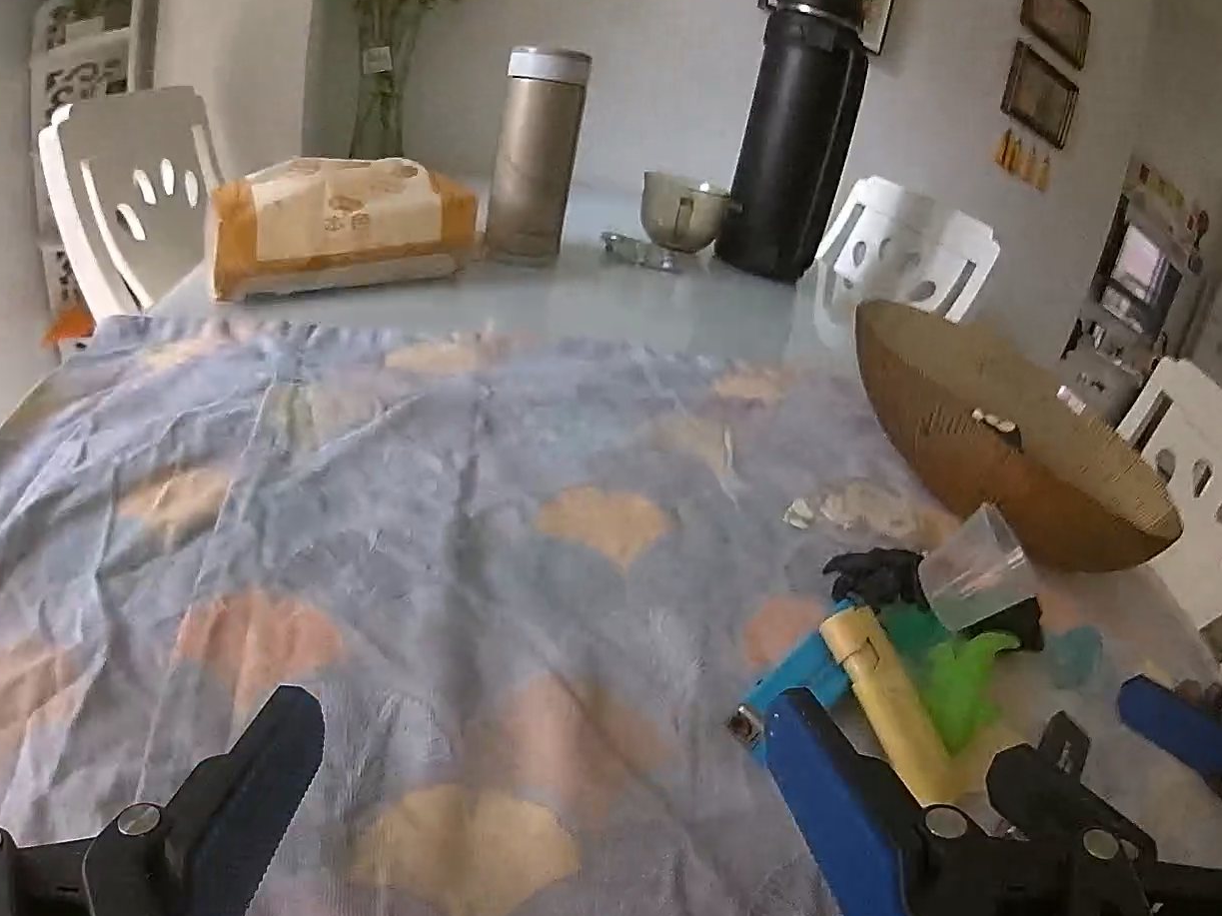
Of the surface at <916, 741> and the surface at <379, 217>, the surface at <379, 217> is higher.
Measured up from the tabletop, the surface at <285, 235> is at 4 cm.
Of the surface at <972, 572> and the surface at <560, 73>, the surface at <560, 73> is higher.
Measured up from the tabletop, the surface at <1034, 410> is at 5 cm.
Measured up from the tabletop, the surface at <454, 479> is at 0 cm.
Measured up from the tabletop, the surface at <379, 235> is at 4 cm.
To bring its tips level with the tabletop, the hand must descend 4 cm.
